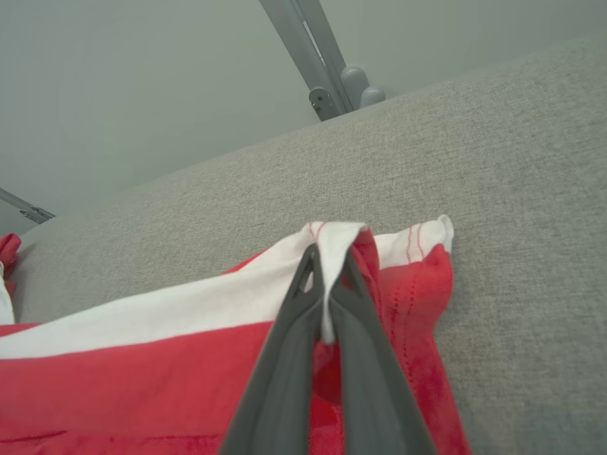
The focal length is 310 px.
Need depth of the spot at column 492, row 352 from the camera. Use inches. 4.1in
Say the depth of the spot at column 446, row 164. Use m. 0.157m
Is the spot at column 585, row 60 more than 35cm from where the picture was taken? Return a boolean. false
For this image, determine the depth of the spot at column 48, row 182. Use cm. 76.3cm
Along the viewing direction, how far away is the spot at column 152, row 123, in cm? 57.9cm
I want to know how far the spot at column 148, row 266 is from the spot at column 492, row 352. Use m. 0.212m
